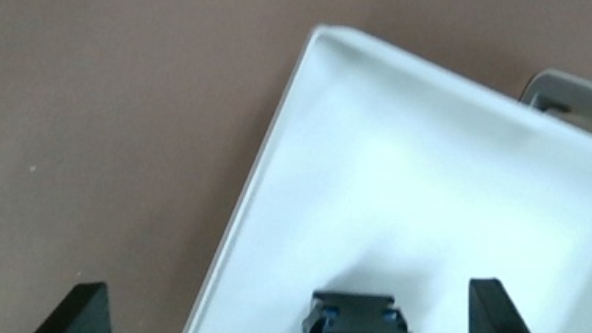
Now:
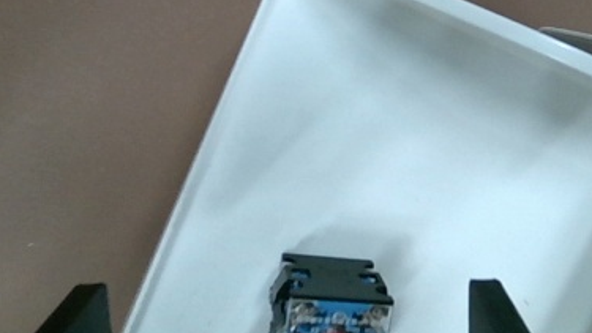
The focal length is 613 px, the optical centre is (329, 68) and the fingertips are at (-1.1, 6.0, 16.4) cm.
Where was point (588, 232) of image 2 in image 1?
[587, 268]
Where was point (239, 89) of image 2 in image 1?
[275, 148]
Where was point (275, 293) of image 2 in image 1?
[308, 329]
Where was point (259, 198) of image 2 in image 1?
[293, 243]
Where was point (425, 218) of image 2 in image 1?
[440, 257]
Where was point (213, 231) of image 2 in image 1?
[252, 272]
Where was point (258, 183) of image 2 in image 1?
[291, 231]
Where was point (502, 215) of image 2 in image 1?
[510, 254]
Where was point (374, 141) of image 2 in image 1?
[395, 191]
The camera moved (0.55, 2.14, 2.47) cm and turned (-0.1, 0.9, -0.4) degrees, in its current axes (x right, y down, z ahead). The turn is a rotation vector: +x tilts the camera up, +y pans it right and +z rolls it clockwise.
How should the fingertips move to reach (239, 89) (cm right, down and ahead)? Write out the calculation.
Match in image 1: (275, 148)
Lens distortion: small
Without the rotation = (275, 148) rotated by (0.1, -0.9, 0.4) degrees = (265, 147)
Disparity in y = 147 - 89 = 58 px
Pixels from centre = 147 - 68 = 79 px
Depth = (focal length × move down - pixels from centre × move ahead) / disparity = (613 × 2.14 - 79 × 2.47) / 58 = (1311.82 - 195.13) / 58 = 1116.69 / 58 = 19.3 cm
Right of the camera = (x - centre x) × depth / focal length = (239 - 329) × 19.3 / 613 = -2.8 cm
Down from the camera = (y - centre y) × depth / focal length = (89 - 68) × 19.3 / 613 = 0.7 cm
Offset = (right, down, depth) - fingertips = (-2.8, 0.7, 19.3) - (-1.1, 6.0, 16.4) = (-1.7, -5.3, 2.9) cm
Between the fingers? no
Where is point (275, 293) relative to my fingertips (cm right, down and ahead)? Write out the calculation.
Match in image 1: (308, 329)
Lens distortion: small
Without the rotation = (308, 329) rotated by (0.1, -0.9, 0.4) degrees = (297, 328)
Disparity in y = 328 - 293 = 35 px
Pixels from centre = 328 - 68 = 260 px
Depth = (focal length × move down - pixels from centre × move ahead) / disparity = (613 × 2.14 - 260 × 2.47) / 35 = (1311.82 - 642.2) / 35 = 669.62 / 35 = 19.1 cm
Right of the camera = (x - centre x) × depth / focal length = (275 - 329) × 19.1 / 613 = -1.7 cm
Down from the camera = (y - centre y) × depth / focal length = (293 - 68) × 19.1 / 613 = 7.0 cm
Offset = (right, down, depth) - fingertips = (-1.7, 7.0, 19.1) - (-1.1, 6.0, 16.4) = (-0.6, 1.0, 2.7) cm
Between the fingers? no
